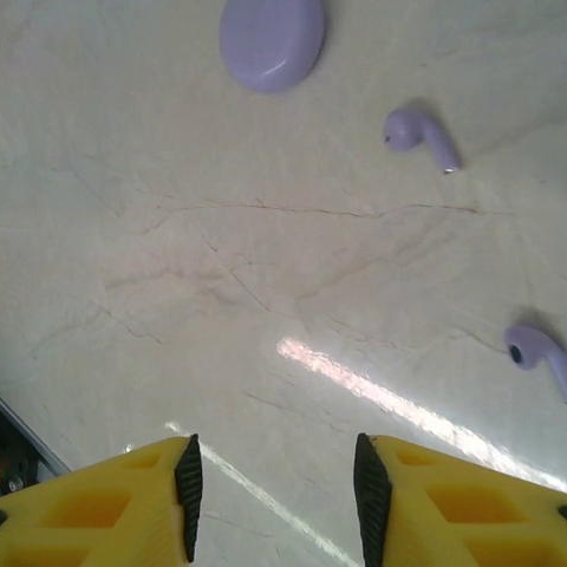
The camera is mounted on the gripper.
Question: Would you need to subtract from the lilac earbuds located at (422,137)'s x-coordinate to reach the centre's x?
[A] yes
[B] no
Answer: [A]

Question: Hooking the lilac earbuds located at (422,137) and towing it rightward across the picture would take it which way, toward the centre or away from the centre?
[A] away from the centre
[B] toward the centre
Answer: [A]

